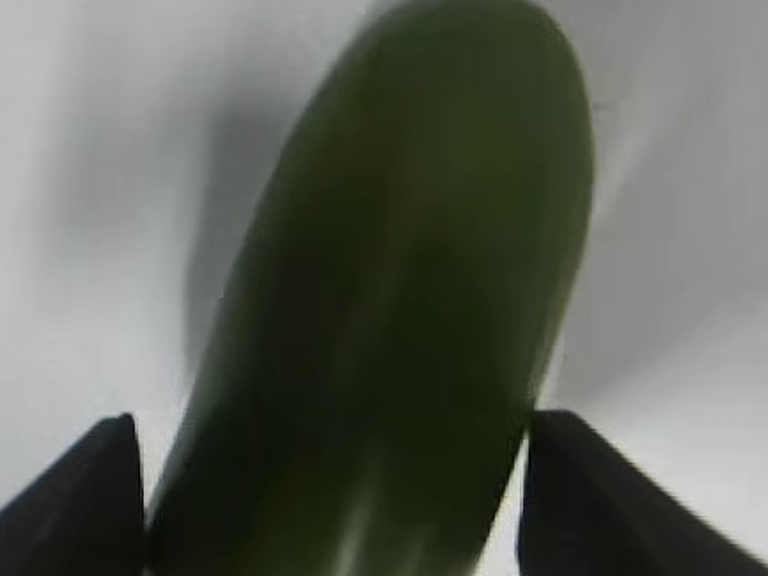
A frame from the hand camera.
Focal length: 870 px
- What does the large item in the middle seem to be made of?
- Possibly vegetable flesh, or smooth plastic
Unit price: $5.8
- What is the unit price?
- $5.8
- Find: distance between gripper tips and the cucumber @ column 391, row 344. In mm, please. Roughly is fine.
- about 25 millimeters
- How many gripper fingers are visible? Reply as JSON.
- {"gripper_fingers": 2}
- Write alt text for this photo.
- A long, rounded dark green object lies on a pale surface between two dark gripper fingers.
